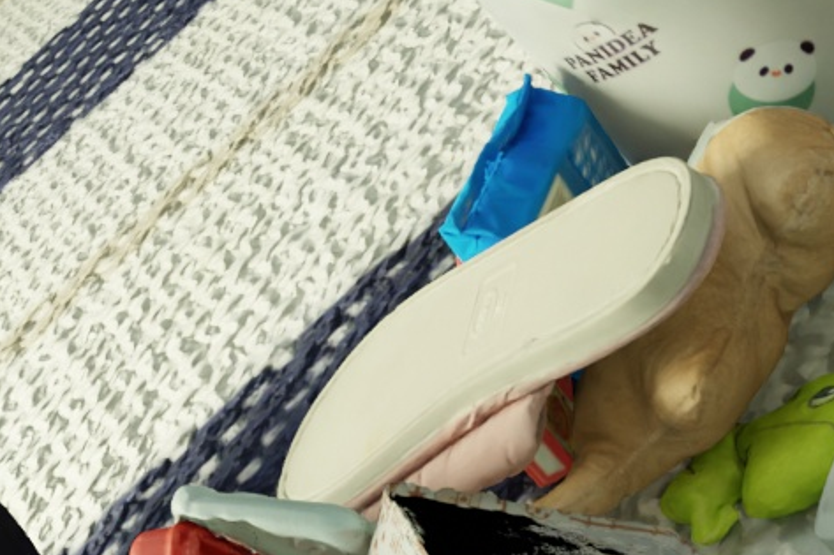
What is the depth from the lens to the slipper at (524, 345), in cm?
70.2
